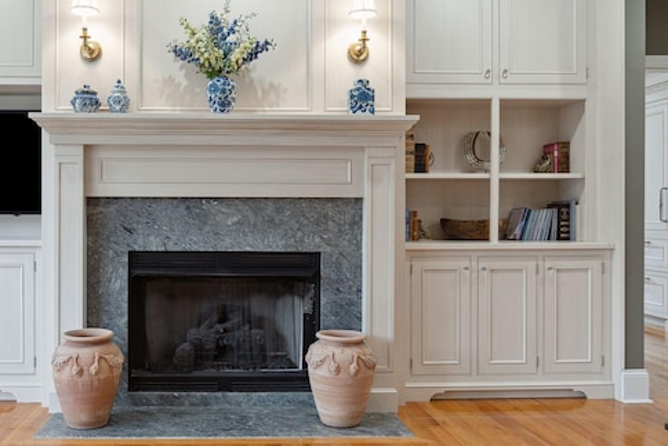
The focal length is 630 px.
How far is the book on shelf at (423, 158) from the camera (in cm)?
398.8
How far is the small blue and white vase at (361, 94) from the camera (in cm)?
346.3
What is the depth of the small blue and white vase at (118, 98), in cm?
341.2
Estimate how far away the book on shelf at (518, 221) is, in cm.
410.5
